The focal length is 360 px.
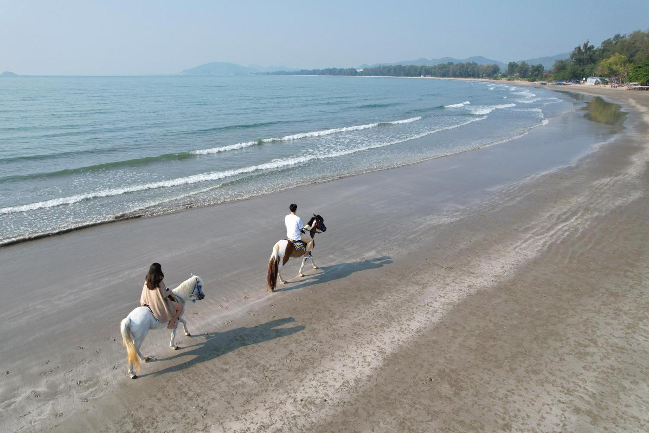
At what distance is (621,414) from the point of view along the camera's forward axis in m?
5.07

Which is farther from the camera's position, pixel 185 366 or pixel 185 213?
pixel 185 213

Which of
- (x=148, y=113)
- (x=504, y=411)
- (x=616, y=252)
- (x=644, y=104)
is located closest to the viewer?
(x=504, y=411)

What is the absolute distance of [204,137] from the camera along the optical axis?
28516 millimetres

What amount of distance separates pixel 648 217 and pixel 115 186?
21.1 m

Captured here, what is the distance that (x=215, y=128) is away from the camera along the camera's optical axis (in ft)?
106

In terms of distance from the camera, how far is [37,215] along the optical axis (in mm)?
13336

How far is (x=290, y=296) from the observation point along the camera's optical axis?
27.2 ft

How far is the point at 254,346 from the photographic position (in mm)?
6688

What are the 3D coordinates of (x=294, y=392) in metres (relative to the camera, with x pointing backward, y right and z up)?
(-5.62, -0.46, -2.71)

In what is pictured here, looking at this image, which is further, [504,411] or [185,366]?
[185,366]

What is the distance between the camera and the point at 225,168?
2028 centimetres

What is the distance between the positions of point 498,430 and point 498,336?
2.13m

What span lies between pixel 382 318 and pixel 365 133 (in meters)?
26.2

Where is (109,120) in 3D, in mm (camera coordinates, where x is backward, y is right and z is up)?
(-34719, -20466, 9096)

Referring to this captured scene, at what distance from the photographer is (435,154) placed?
934 inches

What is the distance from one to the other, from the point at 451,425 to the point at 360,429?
125 cm

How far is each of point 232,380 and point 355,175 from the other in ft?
45.9

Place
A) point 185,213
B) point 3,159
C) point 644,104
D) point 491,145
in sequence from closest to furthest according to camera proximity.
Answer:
point 185,213 → point 3,159 → point 491,145 → point 644,104

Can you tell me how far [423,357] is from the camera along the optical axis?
20.6 ft

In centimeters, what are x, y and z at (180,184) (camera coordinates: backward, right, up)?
(-1723, -683, 152)

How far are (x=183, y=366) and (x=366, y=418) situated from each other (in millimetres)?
3216

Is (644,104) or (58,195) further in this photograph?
(644,104)
